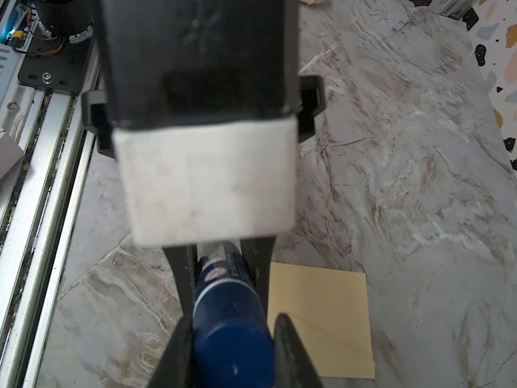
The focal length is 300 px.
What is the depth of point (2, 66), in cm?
38.0
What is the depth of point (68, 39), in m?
0.404
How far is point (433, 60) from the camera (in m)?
0.613
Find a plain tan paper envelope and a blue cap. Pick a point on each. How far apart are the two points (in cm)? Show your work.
Plain tan paper envelope: pixel (320, 296), depth ≈ 37.6 cm
Blue cap: pixel (233, 343), depth ≈ 7.7 cm
Difference in the image plane ≈ 15.8 cm
Depth difference = 37.6 - 7.7 = 29.9 cm
Straight-line distance = √(difference in the image plane² + depth difference²) = √(15.8² + 29.9²) = 33.8 cm
